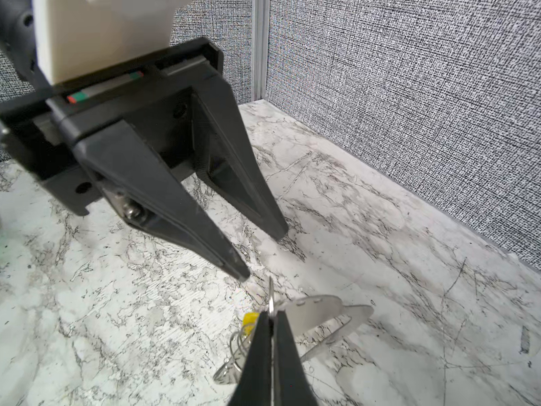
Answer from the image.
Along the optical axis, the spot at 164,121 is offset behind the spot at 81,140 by 0.03m.
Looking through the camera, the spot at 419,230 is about 0.44m away.
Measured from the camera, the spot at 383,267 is 0.38m away.
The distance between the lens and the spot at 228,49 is 0.72m.
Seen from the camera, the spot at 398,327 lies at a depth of 0.31m.
